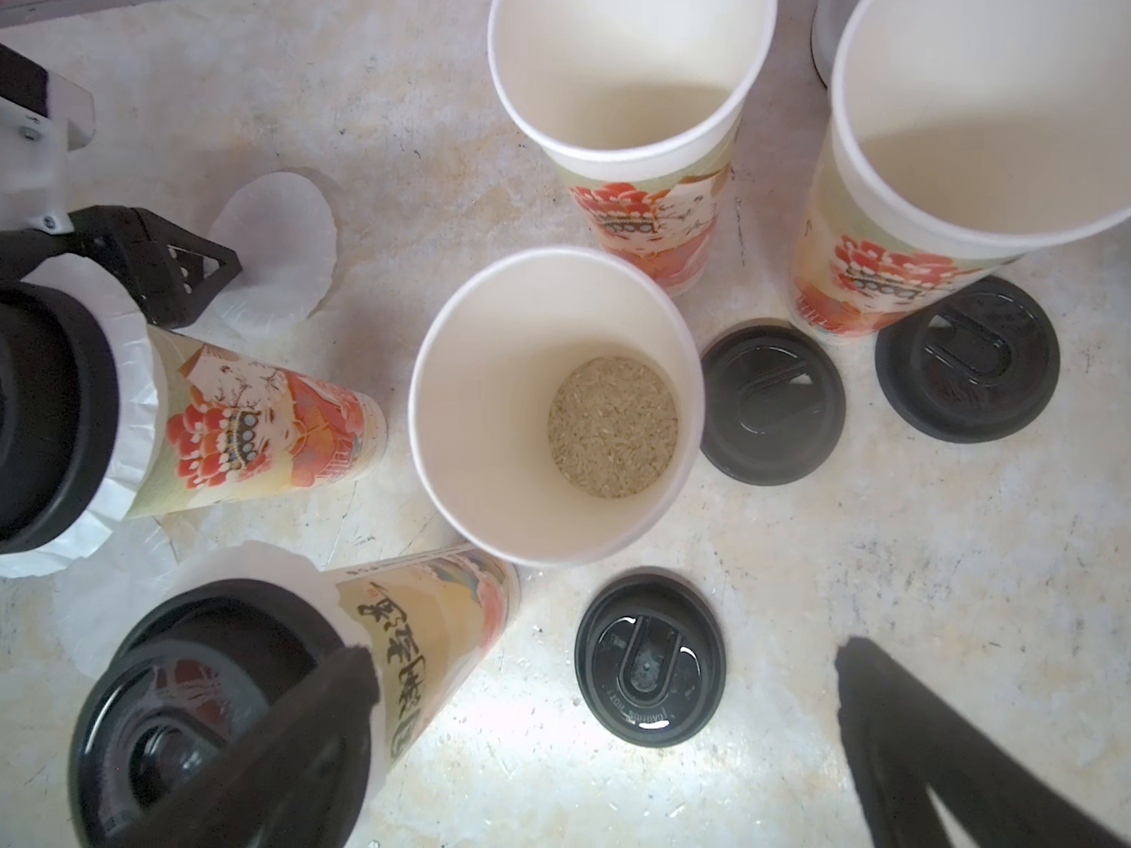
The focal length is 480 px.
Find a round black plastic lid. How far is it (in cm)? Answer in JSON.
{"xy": [649, 641], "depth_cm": 27.7}
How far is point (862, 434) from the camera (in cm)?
28.3
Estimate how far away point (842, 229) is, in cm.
16.7
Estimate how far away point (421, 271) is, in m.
0.345
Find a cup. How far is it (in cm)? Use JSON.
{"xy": [1026, 111], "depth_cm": 14.2}
